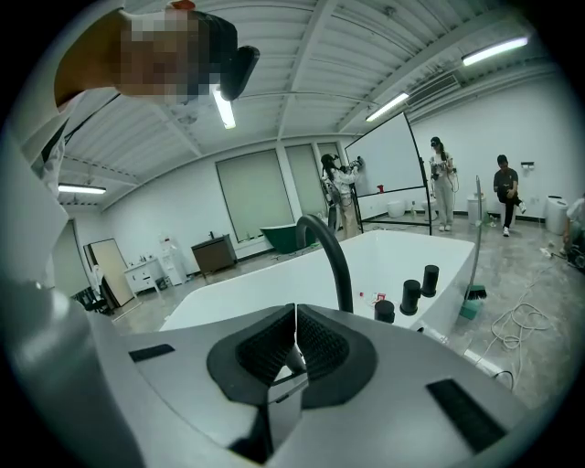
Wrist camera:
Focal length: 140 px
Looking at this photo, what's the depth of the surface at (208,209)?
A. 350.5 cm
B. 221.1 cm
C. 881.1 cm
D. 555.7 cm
A. 350.5 cm

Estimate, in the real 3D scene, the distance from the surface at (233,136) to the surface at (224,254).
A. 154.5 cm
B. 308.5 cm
B. 308.5 cm

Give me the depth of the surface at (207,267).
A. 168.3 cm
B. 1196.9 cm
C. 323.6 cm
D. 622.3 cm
C. 323.6 cm

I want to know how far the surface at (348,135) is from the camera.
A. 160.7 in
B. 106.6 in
A. 160.7 in

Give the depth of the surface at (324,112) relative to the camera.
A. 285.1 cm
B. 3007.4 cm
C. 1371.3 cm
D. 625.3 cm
A. 285.1 cm

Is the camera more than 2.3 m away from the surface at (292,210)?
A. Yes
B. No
A. Yes

